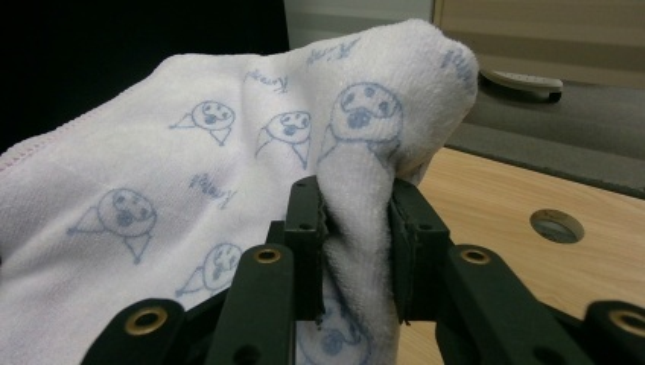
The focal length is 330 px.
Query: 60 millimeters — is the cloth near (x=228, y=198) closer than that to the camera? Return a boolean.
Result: False
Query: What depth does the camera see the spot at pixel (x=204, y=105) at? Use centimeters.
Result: 15.8 centimeters.
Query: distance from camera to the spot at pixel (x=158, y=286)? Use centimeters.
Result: 9.6 centimeters.
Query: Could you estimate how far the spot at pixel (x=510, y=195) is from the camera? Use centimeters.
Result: 39.1 centimeters.
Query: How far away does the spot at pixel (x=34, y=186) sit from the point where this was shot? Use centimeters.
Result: 11.3 centimeters.
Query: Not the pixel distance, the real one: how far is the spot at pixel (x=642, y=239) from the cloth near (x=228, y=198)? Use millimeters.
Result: 414 millimeters.
